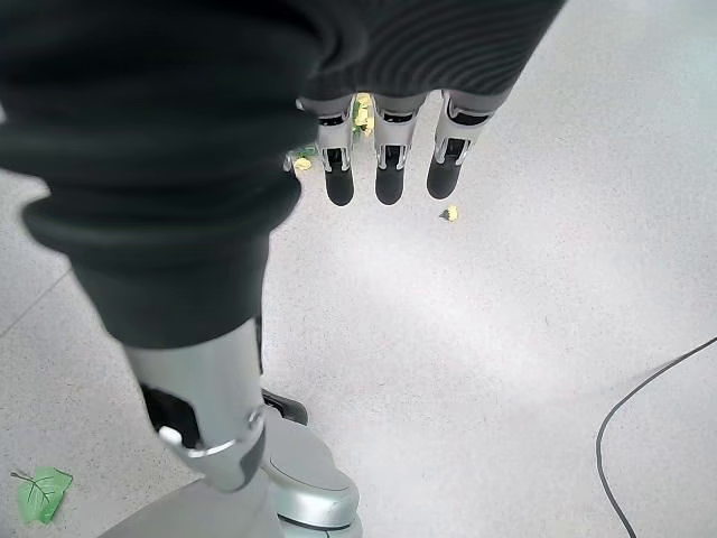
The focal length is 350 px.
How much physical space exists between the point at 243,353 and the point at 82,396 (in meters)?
0.61

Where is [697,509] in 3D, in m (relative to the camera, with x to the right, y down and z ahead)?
(0.600, 0.377, 0.580)

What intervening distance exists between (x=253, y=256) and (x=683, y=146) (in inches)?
40.57

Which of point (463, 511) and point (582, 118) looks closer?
point (463, 511)

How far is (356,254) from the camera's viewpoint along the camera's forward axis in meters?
0.64

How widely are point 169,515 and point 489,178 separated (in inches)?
27.96

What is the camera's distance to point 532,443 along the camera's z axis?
0.59 metres

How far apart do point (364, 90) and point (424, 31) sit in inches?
0.94

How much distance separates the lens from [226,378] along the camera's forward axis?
0.11 meters

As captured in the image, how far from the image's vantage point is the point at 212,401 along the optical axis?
0.394 ft

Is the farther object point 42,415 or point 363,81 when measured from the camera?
point 42,415

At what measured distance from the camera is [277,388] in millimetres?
575

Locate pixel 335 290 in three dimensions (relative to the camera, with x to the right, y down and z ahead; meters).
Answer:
(-0.011, 0.008, 0.618)

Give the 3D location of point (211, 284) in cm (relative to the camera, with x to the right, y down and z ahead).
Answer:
(-2.9, 0.0, 7.8)

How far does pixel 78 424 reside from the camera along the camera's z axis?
0.55 metres

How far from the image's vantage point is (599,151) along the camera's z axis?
71.9 centimetres

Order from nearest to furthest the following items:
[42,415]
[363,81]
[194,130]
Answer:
[194,130], [363,81], [42,415]

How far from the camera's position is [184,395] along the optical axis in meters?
0.10

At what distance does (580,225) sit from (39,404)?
986 mm

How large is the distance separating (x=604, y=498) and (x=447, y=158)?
685 millimetres

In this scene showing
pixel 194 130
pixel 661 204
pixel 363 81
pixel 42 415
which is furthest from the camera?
pixel 661 204

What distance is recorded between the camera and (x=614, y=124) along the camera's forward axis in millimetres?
736

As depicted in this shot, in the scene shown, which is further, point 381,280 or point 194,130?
point 381,280
